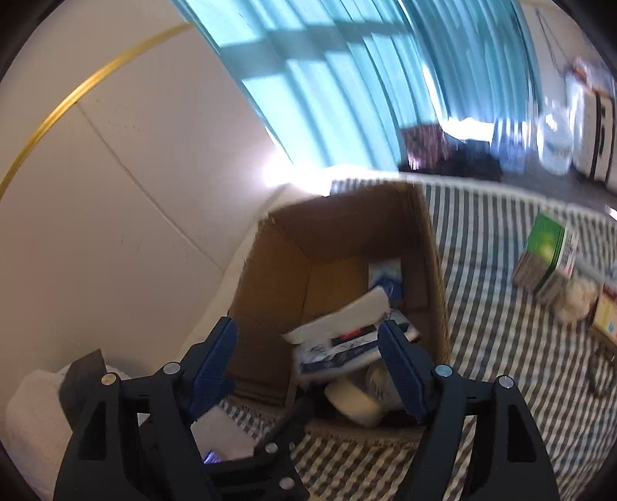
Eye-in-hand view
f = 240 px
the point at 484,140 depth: 112.1 cm
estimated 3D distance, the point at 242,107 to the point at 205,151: 14.5 cm
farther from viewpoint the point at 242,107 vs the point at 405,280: the point at 242,107
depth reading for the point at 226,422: 31.1 cm
